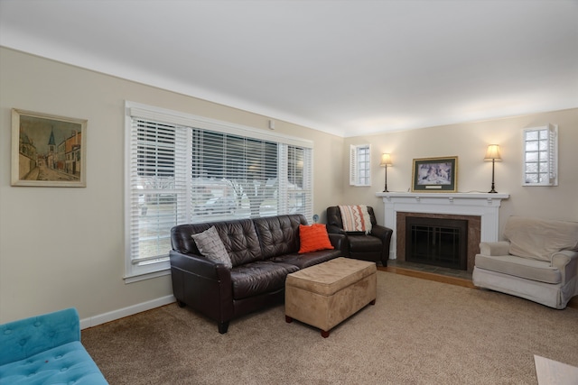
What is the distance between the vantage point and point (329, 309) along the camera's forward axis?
260 centimetres

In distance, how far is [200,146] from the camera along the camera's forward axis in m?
3.70

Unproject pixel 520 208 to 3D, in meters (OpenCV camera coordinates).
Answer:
(3.32, 0.23, 4.27)

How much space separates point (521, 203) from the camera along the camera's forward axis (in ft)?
14.0

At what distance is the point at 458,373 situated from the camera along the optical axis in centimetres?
212

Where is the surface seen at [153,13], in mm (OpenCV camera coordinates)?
(-953, -1269, 2105)

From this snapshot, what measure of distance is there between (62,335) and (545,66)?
4.52 metres

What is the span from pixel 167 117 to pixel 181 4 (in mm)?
1513

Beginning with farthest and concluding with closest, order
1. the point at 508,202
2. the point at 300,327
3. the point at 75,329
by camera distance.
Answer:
the point at 508,202, the point at 300,327, the point at 75,329

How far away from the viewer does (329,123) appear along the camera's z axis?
18.0ft

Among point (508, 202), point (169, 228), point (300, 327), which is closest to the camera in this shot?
point (300, 327)

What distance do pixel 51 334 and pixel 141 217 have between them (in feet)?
5.04

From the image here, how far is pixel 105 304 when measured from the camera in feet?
9.55

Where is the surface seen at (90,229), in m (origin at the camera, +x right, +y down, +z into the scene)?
(-1.88, 0.35, 2.82)

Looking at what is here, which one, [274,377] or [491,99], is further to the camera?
[491,99]

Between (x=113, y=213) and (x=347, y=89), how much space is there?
2.94 meters

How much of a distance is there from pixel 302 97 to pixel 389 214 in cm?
278

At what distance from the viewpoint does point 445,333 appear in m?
2.71

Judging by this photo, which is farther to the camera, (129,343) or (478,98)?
(478,98)

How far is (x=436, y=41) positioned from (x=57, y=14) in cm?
290

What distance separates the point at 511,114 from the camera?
4359mm

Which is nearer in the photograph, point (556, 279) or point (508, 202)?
point (556, 279)

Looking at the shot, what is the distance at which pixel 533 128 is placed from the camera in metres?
4.09
